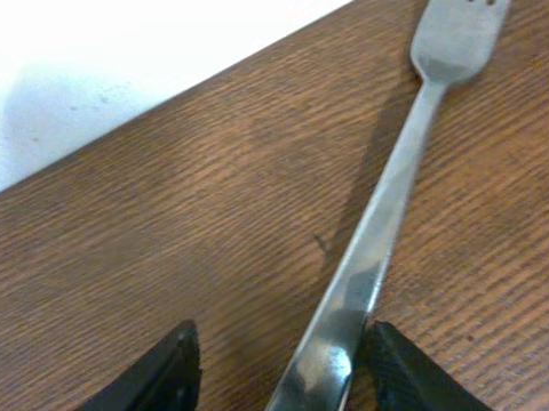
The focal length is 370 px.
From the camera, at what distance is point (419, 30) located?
12.8cm

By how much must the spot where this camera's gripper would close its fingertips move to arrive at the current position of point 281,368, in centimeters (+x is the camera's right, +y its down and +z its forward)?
(0.0, 1.0, 0.6)

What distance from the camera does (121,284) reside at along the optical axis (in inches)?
4.62

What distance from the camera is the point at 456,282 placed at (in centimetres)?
10.0

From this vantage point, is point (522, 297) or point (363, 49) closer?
point (522, 297)

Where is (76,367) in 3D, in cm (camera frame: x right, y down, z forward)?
(-5.9, 4.8, 11.1)

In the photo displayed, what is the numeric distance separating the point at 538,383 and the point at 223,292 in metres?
0.084

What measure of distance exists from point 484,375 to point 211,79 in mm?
127

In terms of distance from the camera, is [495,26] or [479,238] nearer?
[479,238]

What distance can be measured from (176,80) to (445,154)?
97 millimetres

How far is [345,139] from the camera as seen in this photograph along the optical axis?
12.1 centimetres

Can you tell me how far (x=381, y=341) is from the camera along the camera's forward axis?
8.4cm

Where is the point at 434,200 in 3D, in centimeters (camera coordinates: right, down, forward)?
(4.7, -0.2, 10.8)

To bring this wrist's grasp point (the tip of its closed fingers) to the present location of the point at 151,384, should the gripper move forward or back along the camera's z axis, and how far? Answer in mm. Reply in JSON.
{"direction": "back", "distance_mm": 31}

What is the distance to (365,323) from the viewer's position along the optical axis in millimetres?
98

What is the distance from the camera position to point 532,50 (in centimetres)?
11.9

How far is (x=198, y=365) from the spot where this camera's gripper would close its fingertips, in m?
0.023

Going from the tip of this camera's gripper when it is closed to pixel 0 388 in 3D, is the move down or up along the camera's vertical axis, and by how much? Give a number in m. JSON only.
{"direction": "down", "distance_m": 0.021}

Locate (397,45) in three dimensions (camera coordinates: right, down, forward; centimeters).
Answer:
(4.4, -5.7, 13.0)

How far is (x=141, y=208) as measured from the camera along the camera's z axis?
0.412 ft

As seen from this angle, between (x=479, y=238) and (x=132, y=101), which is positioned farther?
(x=132, y=101)

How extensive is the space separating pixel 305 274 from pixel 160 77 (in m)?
0.088

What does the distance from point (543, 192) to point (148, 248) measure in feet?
0.394

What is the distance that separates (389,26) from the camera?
0.133m

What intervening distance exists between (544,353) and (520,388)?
0.036 ft
